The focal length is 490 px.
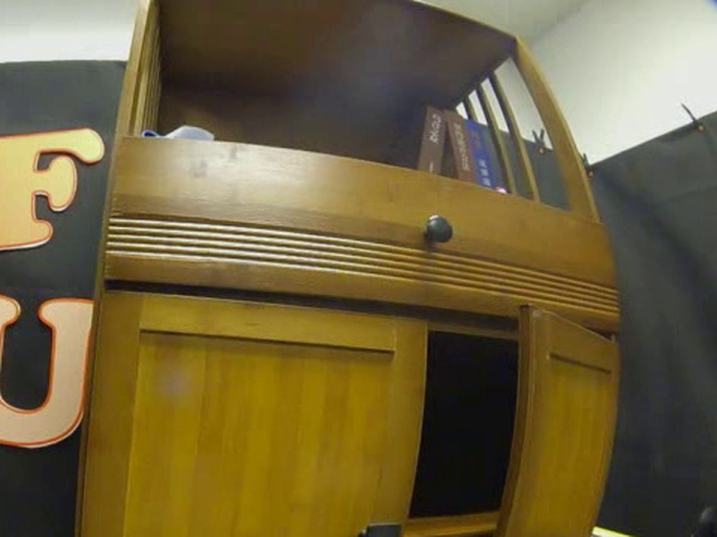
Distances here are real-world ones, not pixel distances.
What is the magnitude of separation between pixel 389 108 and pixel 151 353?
0.822m

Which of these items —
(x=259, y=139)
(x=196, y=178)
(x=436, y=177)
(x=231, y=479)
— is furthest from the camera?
(x=259, y=139)

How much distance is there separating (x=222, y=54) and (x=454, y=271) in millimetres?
624

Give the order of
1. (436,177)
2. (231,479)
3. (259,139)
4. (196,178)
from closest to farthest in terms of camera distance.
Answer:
1. (231,479)
2. (196,178)
3. (436,177)
4. (259,139)

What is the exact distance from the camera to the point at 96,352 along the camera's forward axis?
0.279 m

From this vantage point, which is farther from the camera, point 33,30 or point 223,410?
point 33,30

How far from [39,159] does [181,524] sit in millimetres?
920

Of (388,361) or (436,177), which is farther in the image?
(436,177)

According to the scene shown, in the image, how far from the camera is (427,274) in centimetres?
42.4

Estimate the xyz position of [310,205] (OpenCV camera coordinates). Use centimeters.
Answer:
(-3.8, -5.9, 40.3)

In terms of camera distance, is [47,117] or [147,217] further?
[47,117]

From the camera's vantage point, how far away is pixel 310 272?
1.252 feet

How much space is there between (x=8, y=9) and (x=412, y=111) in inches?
46.19

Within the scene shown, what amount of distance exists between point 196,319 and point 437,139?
595 mm

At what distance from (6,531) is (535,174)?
122.3cm

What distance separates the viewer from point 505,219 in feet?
1.586

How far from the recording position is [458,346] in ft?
1.380

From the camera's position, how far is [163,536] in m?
0.256

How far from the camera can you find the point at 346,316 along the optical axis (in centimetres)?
37.4

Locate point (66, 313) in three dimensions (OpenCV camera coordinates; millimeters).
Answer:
(-539, 85, 768)

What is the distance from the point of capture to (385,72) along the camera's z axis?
86.3 centimetres

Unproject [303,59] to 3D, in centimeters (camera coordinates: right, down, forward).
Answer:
(-5.8, -43.8, 81.7)

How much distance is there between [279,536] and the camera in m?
0.292
